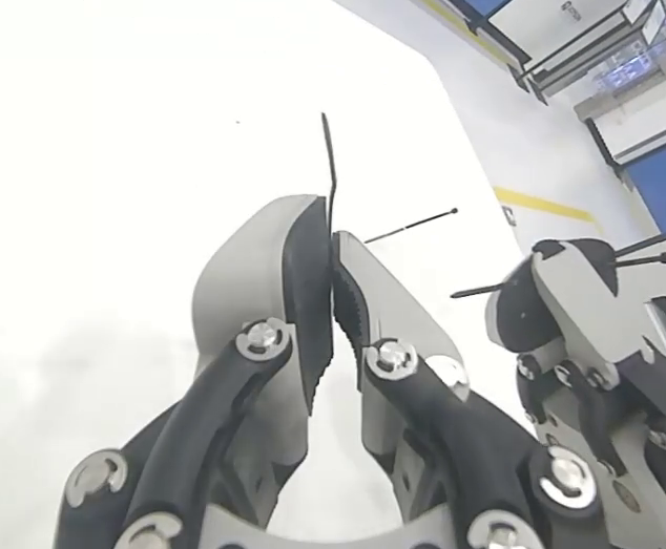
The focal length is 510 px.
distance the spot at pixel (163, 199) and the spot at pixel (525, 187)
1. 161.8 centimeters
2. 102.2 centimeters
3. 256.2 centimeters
3
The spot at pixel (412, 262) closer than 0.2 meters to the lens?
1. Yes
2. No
2
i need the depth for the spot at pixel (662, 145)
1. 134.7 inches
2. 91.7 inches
1
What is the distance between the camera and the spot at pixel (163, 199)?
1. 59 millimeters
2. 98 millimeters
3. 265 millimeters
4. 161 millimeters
3
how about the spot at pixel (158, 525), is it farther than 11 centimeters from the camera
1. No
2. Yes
1
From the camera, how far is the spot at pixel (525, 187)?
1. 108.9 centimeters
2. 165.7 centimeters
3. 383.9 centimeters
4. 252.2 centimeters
4
